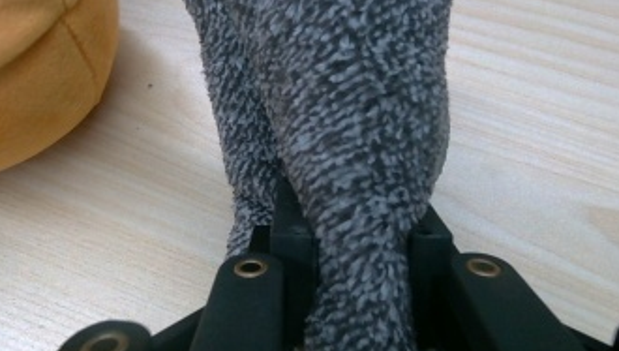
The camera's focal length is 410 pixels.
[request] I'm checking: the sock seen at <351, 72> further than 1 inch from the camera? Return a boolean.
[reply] True
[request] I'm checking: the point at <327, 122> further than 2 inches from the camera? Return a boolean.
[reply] True
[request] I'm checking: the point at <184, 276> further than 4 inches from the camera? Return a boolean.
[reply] True
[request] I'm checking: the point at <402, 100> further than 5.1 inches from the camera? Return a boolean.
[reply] False
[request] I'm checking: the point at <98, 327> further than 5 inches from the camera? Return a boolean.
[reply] False
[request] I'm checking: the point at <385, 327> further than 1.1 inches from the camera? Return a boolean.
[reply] True
